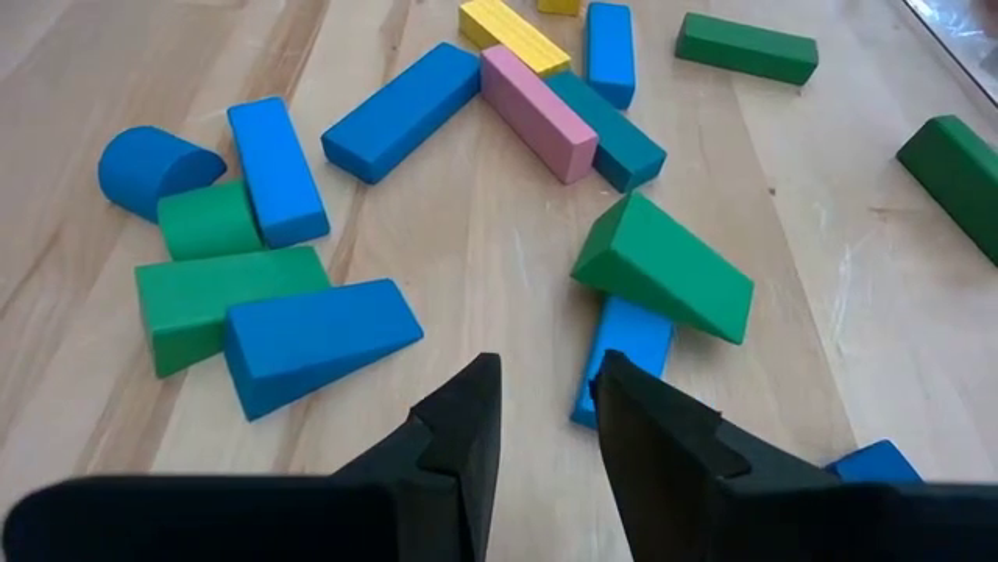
(1) With only leftward moves allowed in the camera's view, which of the blue block near x=385, y=127 or the green block near x=646, y=263 should be moved to close the gap between them?
Solution: the green block
(2) Asked which side of the green block near x=646, y=263 the blue block near x=385, y=127 is on, which answer would be a lie, left or right?
Solution: right
